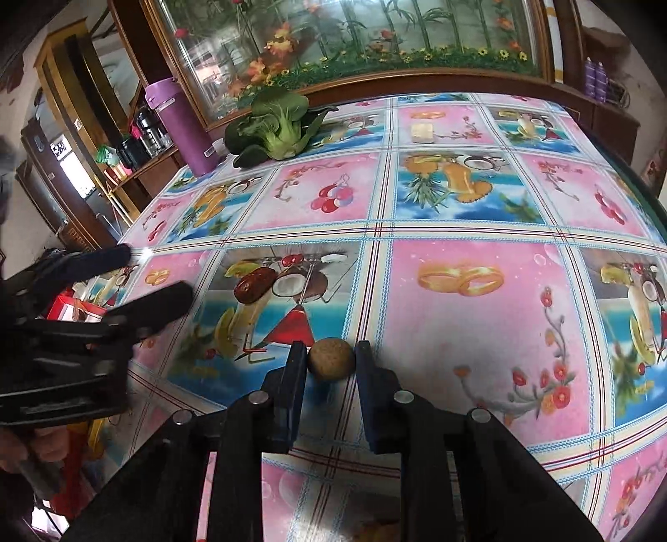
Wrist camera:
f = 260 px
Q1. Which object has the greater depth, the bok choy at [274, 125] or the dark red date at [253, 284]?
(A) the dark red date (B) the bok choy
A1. B

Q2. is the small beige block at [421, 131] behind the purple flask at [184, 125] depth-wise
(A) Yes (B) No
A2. B

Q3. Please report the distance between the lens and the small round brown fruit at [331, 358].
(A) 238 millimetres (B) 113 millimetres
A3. B

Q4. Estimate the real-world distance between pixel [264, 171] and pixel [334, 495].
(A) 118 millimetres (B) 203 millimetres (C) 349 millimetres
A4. C

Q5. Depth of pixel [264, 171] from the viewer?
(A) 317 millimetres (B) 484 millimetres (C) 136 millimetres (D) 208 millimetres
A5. A

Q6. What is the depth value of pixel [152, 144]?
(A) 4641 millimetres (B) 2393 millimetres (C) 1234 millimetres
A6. C

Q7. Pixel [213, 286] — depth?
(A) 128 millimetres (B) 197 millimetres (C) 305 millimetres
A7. B

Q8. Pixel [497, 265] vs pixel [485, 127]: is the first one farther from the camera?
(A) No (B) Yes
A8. A

